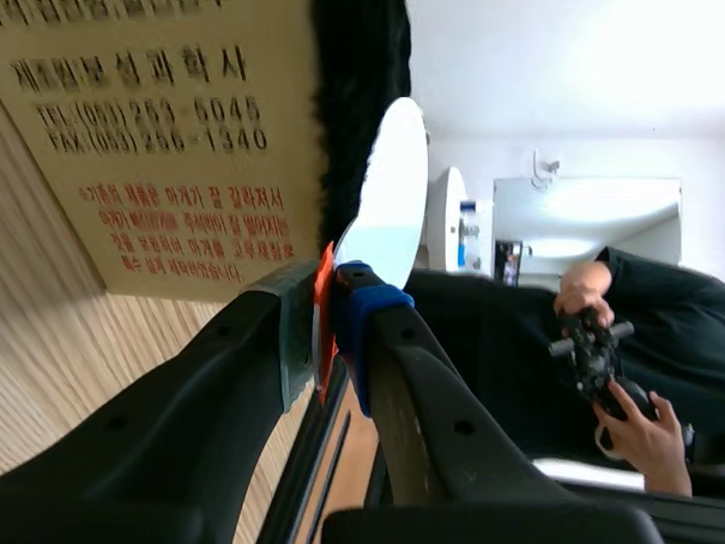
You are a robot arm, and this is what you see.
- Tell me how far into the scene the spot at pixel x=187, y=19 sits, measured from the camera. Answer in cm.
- 10.8 centimetres.
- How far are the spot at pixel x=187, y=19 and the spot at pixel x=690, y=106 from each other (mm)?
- 2302 millimetres.
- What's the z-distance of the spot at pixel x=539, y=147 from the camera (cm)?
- 234.8 centimetres.
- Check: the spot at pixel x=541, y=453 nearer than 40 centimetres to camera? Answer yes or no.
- No.
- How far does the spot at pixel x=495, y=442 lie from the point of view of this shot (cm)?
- 6.5 centimetres.
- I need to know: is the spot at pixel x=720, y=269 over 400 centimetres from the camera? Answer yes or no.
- No.
